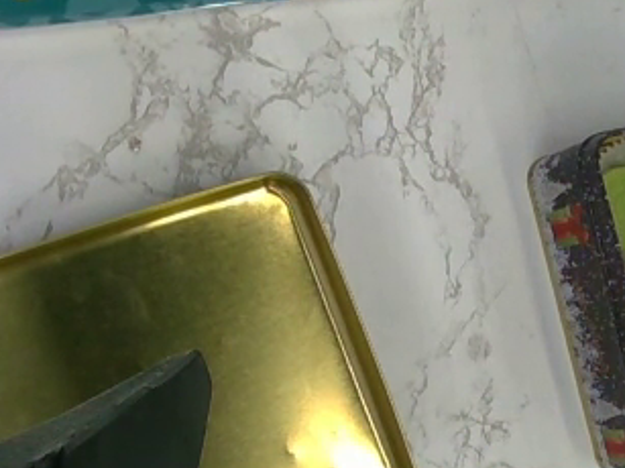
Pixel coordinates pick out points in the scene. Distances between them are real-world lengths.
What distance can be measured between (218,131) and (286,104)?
1.29 inches

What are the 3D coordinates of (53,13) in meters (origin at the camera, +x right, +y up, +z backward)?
(-0.099, 0.086, -0.334)

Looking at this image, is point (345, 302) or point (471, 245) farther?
point (471, 245)

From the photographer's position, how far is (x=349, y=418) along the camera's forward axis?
34.7cm

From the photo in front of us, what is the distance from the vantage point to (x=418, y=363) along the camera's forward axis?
0.365 m

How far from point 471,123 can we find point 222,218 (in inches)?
5.24

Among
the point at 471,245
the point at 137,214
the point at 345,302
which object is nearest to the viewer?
the point at 137,214

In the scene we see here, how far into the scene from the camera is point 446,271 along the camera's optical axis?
375 mm

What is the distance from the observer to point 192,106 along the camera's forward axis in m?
0.349

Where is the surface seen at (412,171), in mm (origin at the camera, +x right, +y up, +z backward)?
(47, 29, -376)

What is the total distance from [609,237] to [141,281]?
7.90 inches

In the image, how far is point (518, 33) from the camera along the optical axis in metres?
0.405

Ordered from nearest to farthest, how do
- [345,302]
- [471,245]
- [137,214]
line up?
[137,214] < [345,302] < [471,245]

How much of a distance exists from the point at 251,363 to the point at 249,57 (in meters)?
0.132

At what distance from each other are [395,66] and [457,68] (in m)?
0.033

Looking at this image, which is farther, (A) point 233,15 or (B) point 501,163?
(B) point 501,163

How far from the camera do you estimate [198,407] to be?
0.148 metres

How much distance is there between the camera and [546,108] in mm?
404

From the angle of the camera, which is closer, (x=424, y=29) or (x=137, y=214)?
(x=137, y=214)

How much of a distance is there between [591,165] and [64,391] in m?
0.239

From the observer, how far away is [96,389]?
320mm

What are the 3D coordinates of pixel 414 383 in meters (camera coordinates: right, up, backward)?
(0.047, -0.069, -0.363)

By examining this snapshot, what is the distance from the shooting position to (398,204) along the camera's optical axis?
37.2 centimetres
